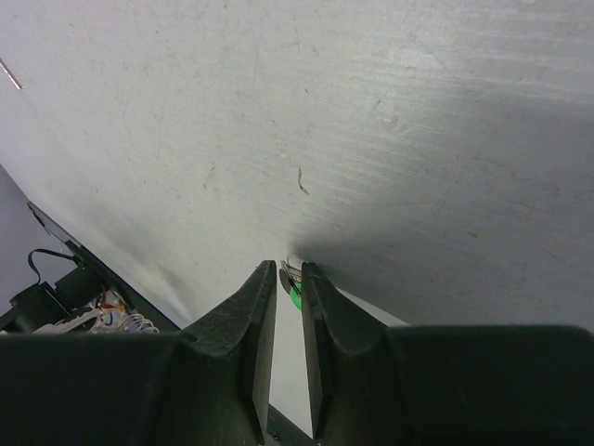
1. How distant is point (253, 295) from point (276, 197)?
Options: 1.8 in | 1.2 in
1.8 in
2. distance from point (241, 165) to point (410, 223)?
Options: 2.7 in | 3.9 in
2.7 in
3. Find which of point (489, 243) and point (276, 197) lies farther from the camera.
Options: point (489, 243) | point (276, 197)
point (276, 197)
4. Can you see whether point (310, 178) or point (534, 264) is farther from the camera?
Options: point (534, 264) | point (310, 178)
point (310, 178)
5. How far from the camera would you say point (410, 223) is?
Options: 6.9 in | 2.3 in | 4.0 in
4.0 in
